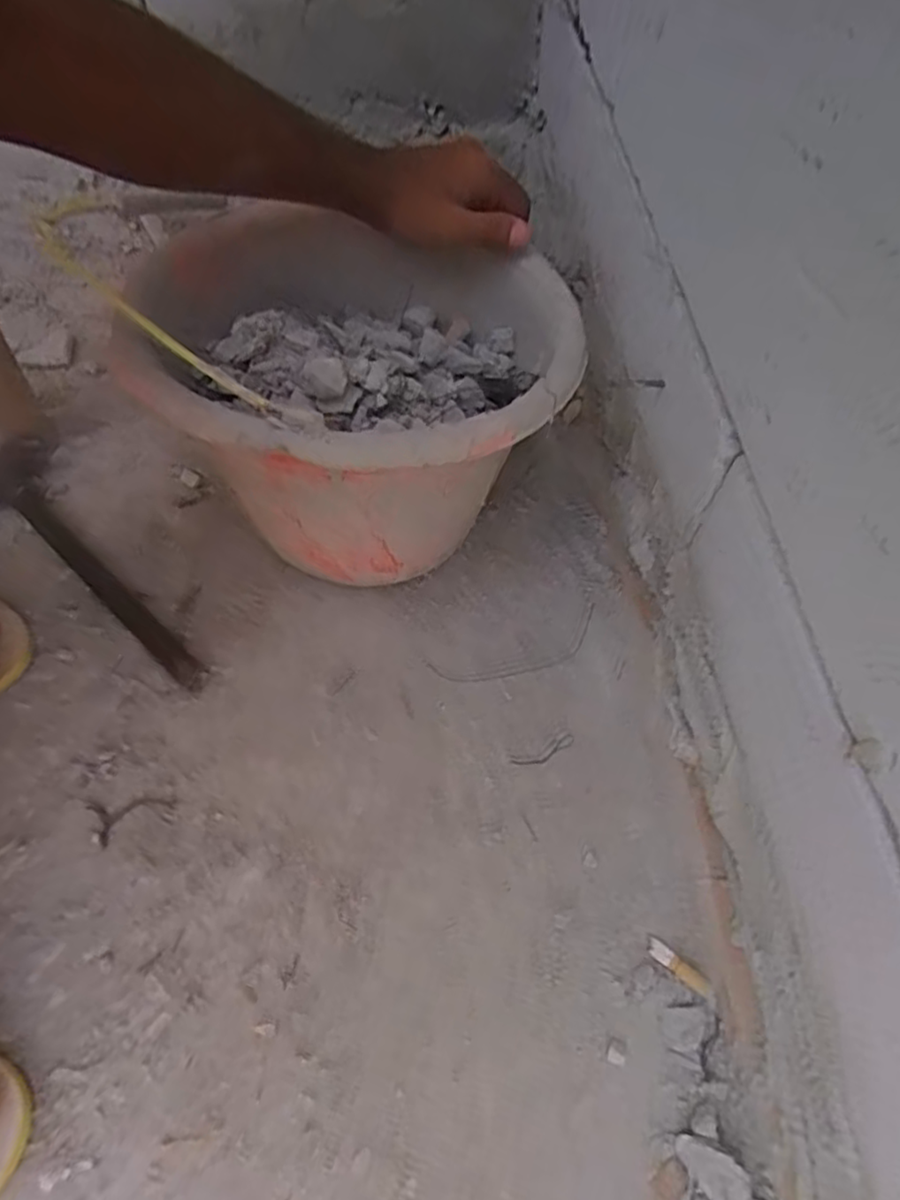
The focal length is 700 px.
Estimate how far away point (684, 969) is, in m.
0.423
